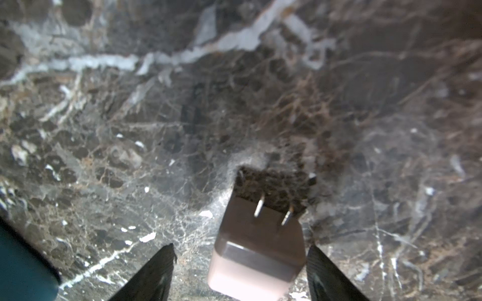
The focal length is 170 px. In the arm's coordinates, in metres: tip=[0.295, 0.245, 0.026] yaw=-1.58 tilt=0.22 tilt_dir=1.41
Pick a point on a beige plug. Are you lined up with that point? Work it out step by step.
Beige plug: pixel (257, 242)
Spot straight below the gripper: (239, 249)
Error right in the image ≈ 0.010 m
Error up in the image ≈ 0.020 m
Image right, in the arm's axes = (cos(yaw), sin(yaw)) = (cos(-1.58), sin(-1.58)) = (-0.009, -1.000)
Image up, in the arm's axes = (-sin(yaw), cos(yaw)) = (1.000, -0.009)
Move = error right * image right + error up * image up = 0.010 * (-0.009, -1.000) + 0.020 * (1.000, -0.009) = (0.020, -0.010) m
New position = tip + move = (0.295, 0.245) + (0.020, -0.010) = (0.315, 0.235) m
Length of the move = sqrt(0.020^2 + (-0.010)^2) = 0.022 m
Lined up (within 0.02 m)? 0.022 >= 0.02, so no
